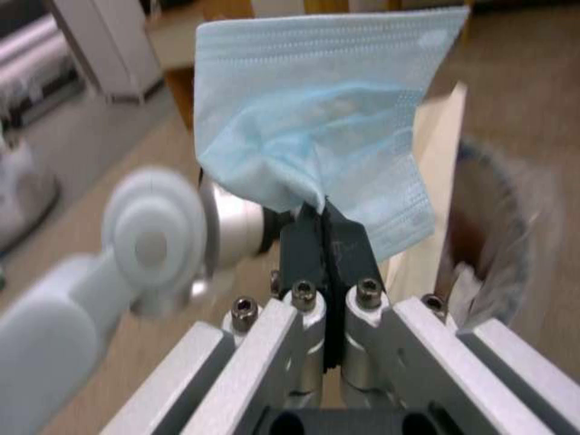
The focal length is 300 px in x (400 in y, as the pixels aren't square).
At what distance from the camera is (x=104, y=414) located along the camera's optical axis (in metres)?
0.778

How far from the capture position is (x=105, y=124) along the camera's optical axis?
6.934 feet

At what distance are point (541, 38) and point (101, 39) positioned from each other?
245.8cm

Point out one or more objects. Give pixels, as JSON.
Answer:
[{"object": "mask", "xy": [321, 115]}]

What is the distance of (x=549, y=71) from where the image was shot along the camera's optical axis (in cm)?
102.2

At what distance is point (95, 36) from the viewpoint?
2.022 meters

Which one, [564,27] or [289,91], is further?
[564,27]

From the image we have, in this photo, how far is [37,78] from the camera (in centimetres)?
271.3

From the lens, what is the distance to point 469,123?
990mm

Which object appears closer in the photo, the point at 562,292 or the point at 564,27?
the point at 562,292

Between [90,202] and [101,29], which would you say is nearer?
[90,202]

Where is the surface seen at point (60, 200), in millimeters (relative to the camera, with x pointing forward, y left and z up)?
(1578, 1236, 68)

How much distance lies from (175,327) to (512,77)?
1315mm

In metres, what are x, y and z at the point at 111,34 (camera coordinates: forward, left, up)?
(1.929, 1.177, 0.903)

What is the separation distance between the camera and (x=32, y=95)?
2.706 meters

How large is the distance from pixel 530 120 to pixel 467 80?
28.2cm

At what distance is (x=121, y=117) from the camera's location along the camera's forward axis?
2100mm

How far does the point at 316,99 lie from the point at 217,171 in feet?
0.171
